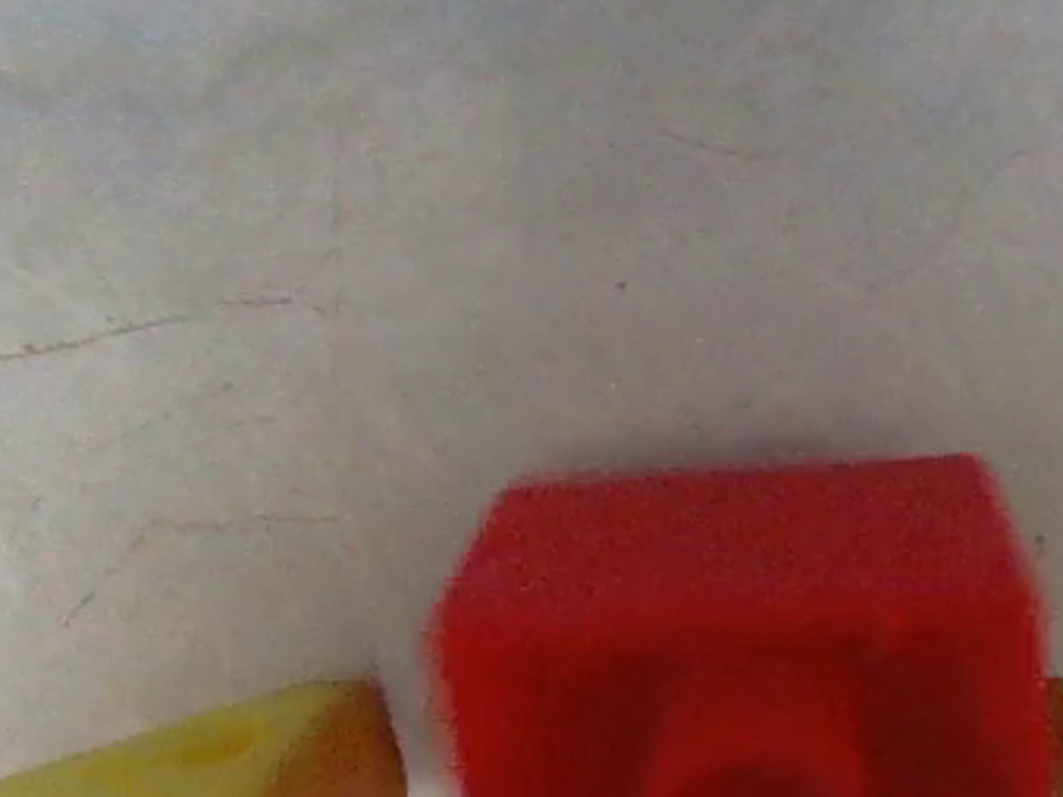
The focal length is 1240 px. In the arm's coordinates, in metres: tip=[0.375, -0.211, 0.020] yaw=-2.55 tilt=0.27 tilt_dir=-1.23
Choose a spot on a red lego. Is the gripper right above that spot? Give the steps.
Red lego: at (747, 691)
Where the gripper would land: (701, 746)
Gap right in the image ≈ 0.001 m
Gap up in the image ≈ 0.018 m
Image right, in the arm's axes = (cos(yaw), sin(yaw)) = (cos(-2.55), sin(-2.55)) = (-0.830, -0.558)
Image up, in the arm's axes = (-sin(yaw), cos(yaw)) = (0.558, -0.830)
Move = gap right × image right + gap up × image up = 0.001 × (-0.830, -0.558) + 0.018 × (0.558, -0.830) = (0.009, -0.015) m
Target = tip + move = (0.375, -0.211) + (0.009, -0.015) = (0.384, -0.226) m
Distance to move = √(0.009² + (-0.015)²) = 0.017 m
Lined up (within 0.02 m)? 0.017 < 0.02, so yes
